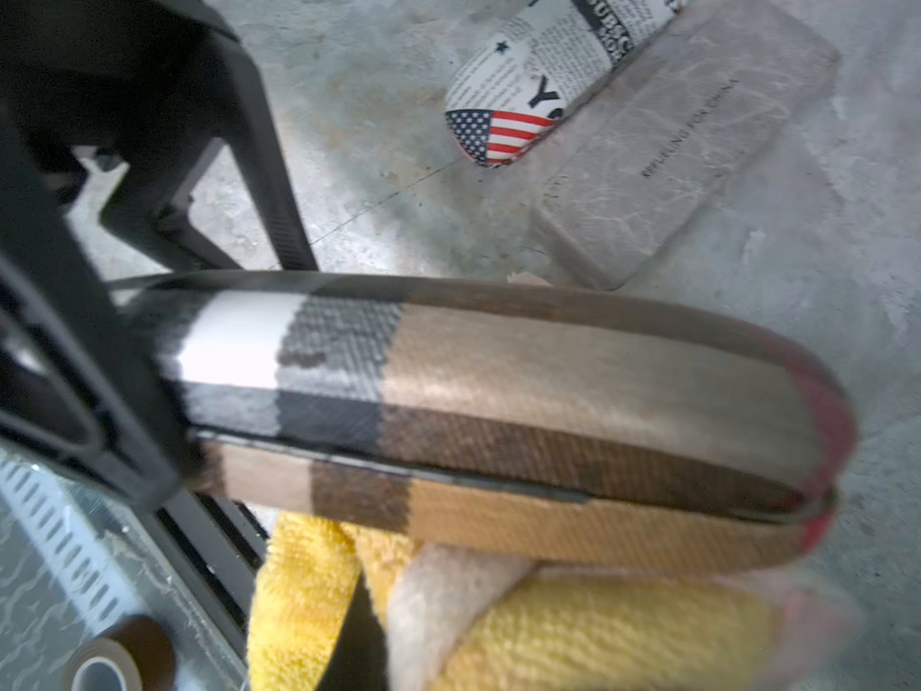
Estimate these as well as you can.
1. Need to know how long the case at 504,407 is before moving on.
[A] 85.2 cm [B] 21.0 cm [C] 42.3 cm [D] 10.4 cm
[D]
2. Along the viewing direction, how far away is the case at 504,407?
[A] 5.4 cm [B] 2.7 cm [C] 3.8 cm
[A]
